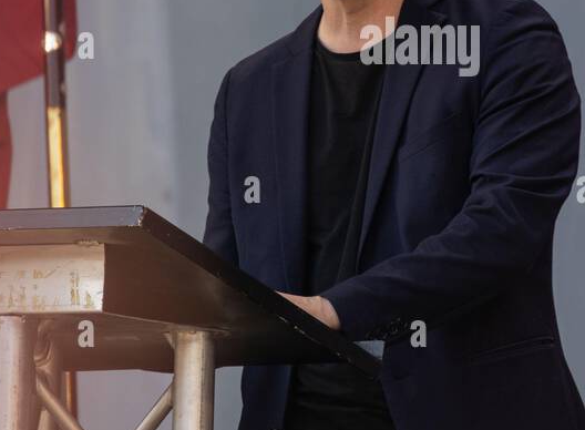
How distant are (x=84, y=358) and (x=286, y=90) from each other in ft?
2.59

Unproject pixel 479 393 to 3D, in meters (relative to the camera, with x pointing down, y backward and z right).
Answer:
(0.29, -2.33, 0.31)

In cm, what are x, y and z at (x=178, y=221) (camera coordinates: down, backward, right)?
(1, -355, -28)

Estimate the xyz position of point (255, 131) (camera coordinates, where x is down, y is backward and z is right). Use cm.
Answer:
(-15, -262, -7)

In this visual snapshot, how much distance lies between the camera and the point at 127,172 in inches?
139

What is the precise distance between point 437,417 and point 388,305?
39cm

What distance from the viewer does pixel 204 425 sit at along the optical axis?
1659 mm

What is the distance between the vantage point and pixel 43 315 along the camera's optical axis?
153 cm

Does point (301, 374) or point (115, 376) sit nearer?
point (301, 374)

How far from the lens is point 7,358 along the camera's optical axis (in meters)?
1.59

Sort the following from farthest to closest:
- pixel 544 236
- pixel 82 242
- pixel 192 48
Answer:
pixel 192 48 > pixel 544 236 > pixel 82 242

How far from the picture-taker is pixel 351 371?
240 centimetres

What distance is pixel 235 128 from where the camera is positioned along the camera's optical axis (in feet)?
8.75

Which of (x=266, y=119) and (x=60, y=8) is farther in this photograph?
(x=60, y=8)

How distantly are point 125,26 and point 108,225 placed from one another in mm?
2194

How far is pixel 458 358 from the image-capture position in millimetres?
2338

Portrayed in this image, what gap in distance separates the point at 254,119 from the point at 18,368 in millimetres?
1121

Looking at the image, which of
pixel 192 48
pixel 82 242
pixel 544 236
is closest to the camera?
pixel 82 242

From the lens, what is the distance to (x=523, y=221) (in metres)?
2.28

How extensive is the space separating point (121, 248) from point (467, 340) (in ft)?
3.28

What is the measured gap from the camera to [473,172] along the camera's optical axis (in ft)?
7.81

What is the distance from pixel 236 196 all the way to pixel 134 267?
3.64ft

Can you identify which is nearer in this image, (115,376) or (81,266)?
(81,266)
